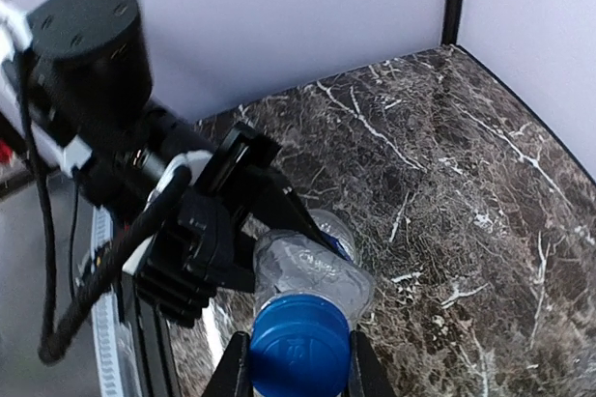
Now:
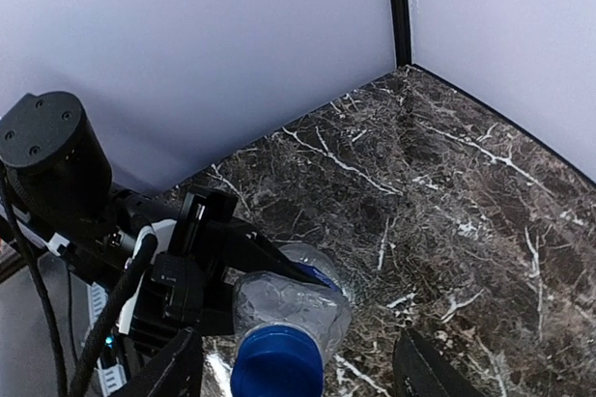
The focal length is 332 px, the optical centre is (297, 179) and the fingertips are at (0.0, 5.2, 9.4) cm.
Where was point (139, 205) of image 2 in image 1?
[174, 128]
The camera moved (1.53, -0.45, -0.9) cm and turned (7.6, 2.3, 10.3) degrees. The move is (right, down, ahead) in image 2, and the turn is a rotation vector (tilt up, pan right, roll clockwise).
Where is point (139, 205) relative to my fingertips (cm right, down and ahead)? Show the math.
Same point in image 1: (174, 128)
Lens distortion: too large to triangulate
Depth by eye: about 20.3 cm
Right of the camera: about -10.5 cm
Down from the camera: about 1.7 cm
Offset = (right, down, depth) - fingertips = (-10.5, 1.7, 20.3) - (0.0, 5.2, 9.4) = (-10.5, -3.5, 10.9) cm
Would closing now pinch that exact spot? no
